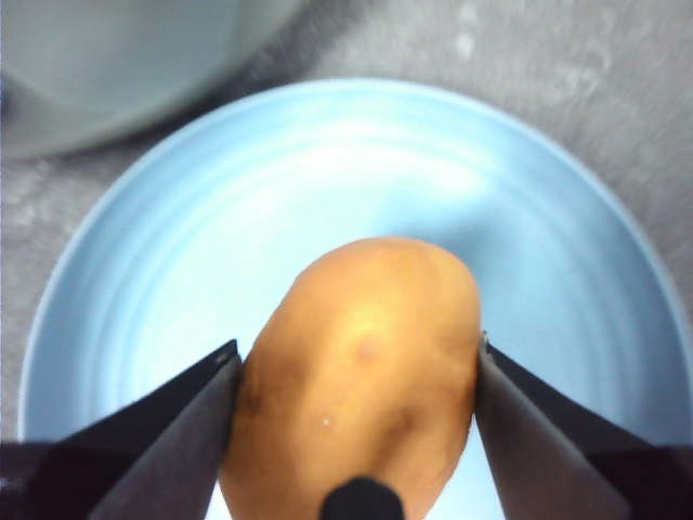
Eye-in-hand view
Q1. is the spot at (62, 322) closer than 110 millimeters to the camera
A1. no

Q2. Guess how far the spot at (248, 302) is from the lens. (in mm) Number only.
A2. 172

Q3. Is the spot at (253, 109) less than 280 millimeters away from where the picture was taken?
A3. yes

Q4. What depth does the camera see the spot at (460, 181) at in mm? Number only.
A4. 174

Q5. Tell me the distance between the camera and the spot at (611, 126). (in mm) Number only.
A5. 183

Q6. Less than 400 millimeters from the camera: is that where the spot at (252, 39) is?
A6. yes

